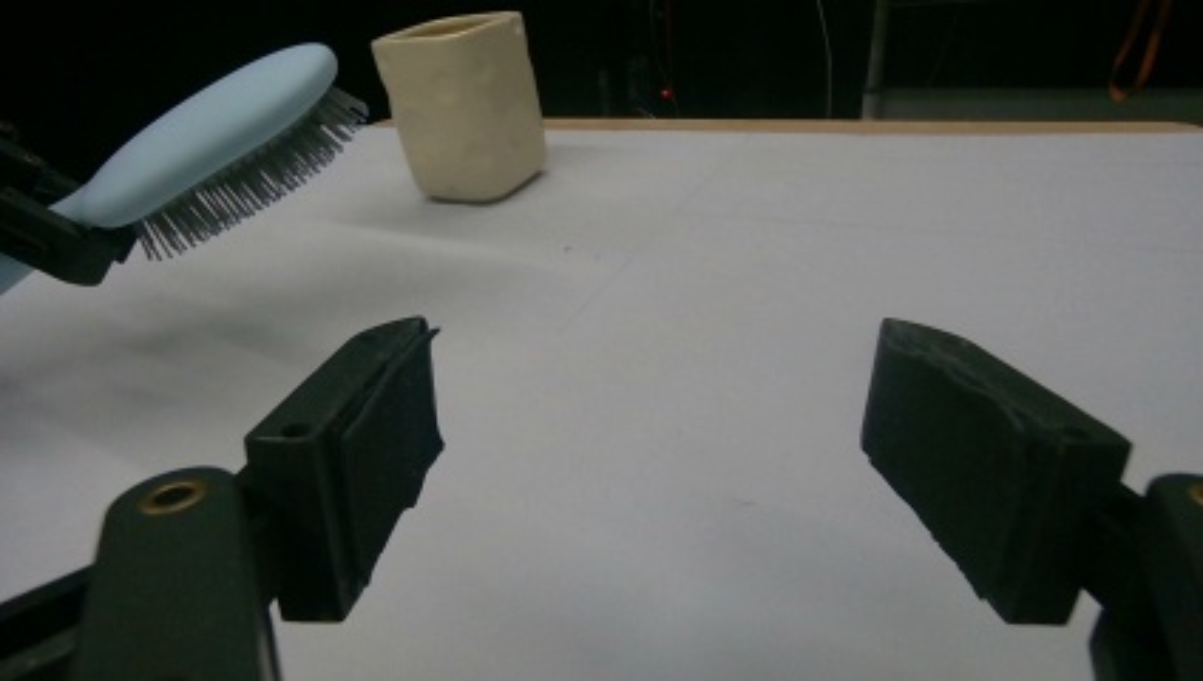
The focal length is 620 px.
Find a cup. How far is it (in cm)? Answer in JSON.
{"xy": [452, 63], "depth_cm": 36.8}
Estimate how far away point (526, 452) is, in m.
0.21
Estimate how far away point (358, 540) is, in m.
0.07
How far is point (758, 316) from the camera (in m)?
0.26
